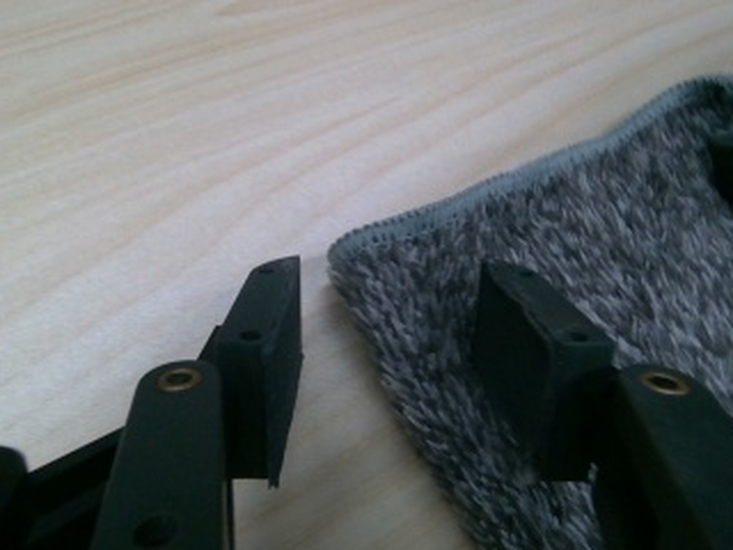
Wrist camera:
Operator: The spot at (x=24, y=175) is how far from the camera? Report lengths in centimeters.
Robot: About 12.2 centimeters.
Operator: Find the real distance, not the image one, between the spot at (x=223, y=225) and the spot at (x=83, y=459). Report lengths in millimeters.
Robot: Best guess: 70 millimeters.
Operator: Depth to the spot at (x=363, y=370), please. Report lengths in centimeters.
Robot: Approximately 11.2 centimeters.
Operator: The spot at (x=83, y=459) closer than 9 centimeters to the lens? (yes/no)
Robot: Yes
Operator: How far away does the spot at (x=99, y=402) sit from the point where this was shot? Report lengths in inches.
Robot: I'd say 4.0 inches.
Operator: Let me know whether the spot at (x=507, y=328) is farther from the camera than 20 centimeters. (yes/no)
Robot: No
